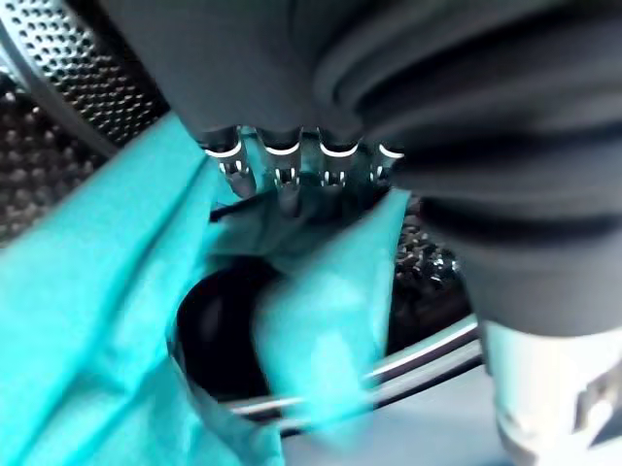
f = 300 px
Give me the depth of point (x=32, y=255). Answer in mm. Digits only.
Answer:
111
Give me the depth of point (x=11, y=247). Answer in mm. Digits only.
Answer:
111
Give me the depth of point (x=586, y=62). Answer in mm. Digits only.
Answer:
41
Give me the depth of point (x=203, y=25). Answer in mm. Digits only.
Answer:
59
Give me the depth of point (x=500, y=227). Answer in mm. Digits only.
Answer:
63
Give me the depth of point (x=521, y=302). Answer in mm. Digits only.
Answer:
77
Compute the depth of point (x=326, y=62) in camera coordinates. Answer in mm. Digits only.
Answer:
61
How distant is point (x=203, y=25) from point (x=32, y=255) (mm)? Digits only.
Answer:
107
